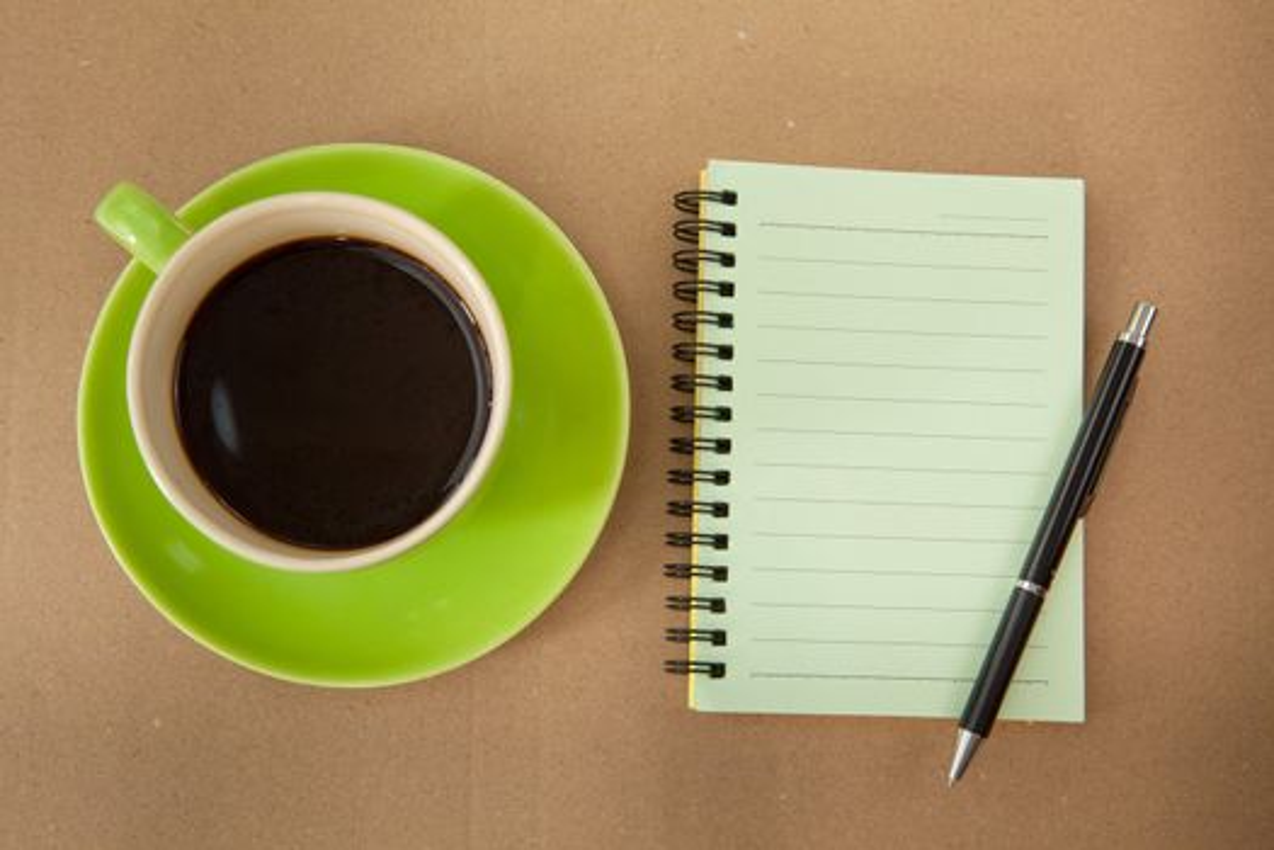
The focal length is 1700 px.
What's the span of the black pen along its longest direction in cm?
It's 14.0 centimetres long.
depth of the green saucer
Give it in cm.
Depth: 44.4 centimetres.
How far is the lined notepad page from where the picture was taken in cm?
It's about 46.8 centimetres away.
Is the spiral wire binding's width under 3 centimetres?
Yes.
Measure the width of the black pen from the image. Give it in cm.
Somewhere near 0.8 centimetres.
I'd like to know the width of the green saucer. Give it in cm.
I'd say 14.2 centimetres.
